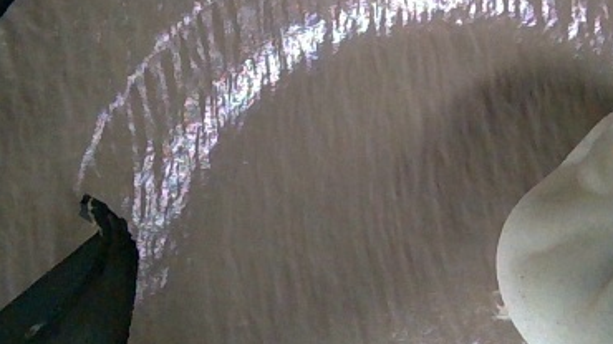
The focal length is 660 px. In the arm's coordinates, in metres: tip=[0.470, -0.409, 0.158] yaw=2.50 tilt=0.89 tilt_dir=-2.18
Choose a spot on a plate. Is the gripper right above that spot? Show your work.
Plate: pixel (312, 43)
Spot straight below the gripper: (386, 265)
Gap right in the picture: about -0.017 m
Gap up in the picture: about 0.046 m
Picture right, in the arm's axes = (cos(yaw), sin(yaw)) = (cos(2.50), sin(2.50)) = (-0.801, 0.598)
Picture up, in the arm's axes = (-sin(yaw), cos(yaw)) = (-0.598, -0.801)
Move = gap right * picture right + gap up * picture up = -0.017 * (-0.801, 0.598) + 0.046 * (-0.598, -0.801) = (-0.014, -0.047) m
Goal = tip + move = (0.470, -0.409) + (-0.014, -0.047) = (0.456, -0.456) m
Distance to move = sqrt((-0.014)^2 + (-0.047)^2) = 0.049 m
Lined up (within 0.02 m)? 0.049 >= 0.02, so no
